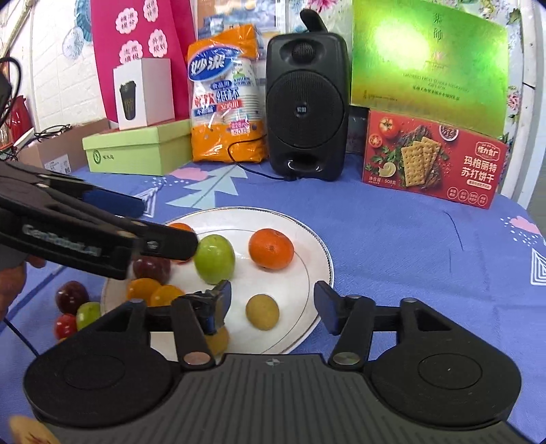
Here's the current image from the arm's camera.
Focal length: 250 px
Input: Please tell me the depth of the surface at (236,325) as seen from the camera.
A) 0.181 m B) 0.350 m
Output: A
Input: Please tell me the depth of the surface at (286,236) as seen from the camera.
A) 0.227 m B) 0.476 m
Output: A
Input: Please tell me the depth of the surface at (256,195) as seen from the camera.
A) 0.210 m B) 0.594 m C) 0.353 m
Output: C
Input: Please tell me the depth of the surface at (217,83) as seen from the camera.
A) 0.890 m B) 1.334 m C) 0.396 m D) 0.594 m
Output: C
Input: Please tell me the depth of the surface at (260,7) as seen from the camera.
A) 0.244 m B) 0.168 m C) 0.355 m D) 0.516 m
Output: C
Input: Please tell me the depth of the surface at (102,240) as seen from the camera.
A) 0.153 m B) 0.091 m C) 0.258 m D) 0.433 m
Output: B
